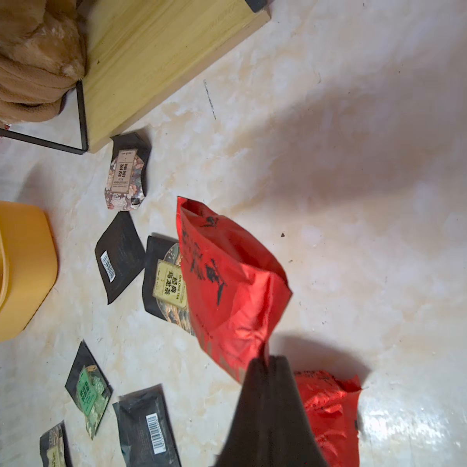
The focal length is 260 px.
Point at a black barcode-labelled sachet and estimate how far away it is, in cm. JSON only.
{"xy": [104, 257], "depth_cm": 34.0}
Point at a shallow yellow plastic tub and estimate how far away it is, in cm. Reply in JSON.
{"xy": [7, 266], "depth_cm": 35.7}
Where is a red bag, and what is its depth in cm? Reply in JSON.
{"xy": [238, 292], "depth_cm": 9.0}
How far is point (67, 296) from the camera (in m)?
0.39
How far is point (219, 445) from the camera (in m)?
0.24
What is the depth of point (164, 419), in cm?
27.6
